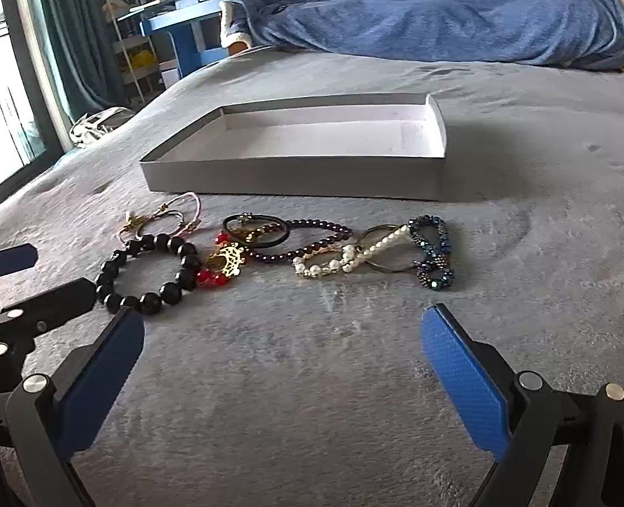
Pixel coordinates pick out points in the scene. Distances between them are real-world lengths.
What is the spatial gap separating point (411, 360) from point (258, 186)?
7.83 inches

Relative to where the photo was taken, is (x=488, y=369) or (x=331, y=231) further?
(x=331, y=231)

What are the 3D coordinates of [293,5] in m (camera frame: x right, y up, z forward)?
(-0.047, 0.843, 0.965)

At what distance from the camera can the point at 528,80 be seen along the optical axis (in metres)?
0.554

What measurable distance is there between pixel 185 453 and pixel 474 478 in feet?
0.392

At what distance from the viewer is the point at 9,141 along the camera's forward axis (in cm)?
136.9

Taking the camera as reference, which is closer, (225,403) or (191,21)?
(225,403)

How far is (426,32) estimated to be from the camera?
0.812m

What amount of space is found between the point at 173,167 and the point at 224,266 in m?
0.133

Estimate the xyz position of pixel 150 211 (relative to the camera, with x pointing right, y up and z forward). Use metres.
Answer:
(-0.157, 0.039, 0.311)

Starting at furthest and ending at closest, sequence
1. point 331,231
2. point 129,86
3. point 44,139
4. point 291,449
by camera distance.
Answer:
point 129,86 > point 44,139 > point 331,231 > point 291,449

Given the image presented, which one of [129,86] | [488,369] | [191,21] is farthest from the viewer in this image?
[129,86]

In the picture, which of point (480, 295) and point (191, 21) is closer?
point (480, 295)

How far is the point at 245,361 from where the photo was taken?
6.59 inches

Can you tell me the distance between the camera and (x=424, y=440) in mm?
123

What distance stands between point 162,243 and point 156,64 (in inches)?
88.73

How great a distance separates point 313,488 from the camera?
0.113 m

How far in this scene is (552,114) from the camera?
397 millimetres

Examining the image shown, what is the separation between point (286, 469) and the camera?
0.394 feet

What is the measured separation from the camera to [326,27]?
925mm

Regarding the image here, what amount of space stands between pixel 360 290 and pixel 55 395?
0.165 meters

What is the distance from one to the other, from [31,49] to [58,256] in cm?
206.1

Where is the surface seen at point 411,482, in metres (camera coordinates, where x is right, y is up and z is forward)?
(0.040, -0.090, 0.110)
